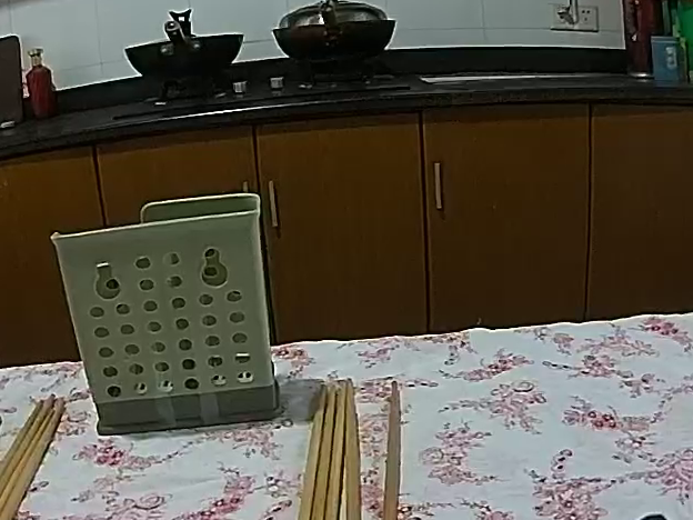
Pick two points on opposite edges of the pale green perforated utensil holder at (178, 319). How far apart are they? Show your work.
Physical size: about 13.1 cm
Edges: (74, 326), (269, 304)
Size in the image = sqrt((269 - 74)^2 + (326 - 304)^2) = 196 px
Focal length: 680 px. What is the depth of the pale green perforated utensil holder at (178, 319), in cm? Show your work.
Distance = focal length * physical size / size in the image = 680 * 13.1 / 196 = 45.4 cm
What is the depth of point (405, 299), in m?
1.68
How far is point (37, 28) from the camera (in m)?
1.87
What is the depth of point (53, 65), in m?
1.92
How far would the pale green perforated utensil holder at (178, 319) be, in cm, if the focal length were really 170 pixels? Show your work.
Distance = focal length * physical size / size in the image = 170 * 13.1 / 196 = 11.4 cm
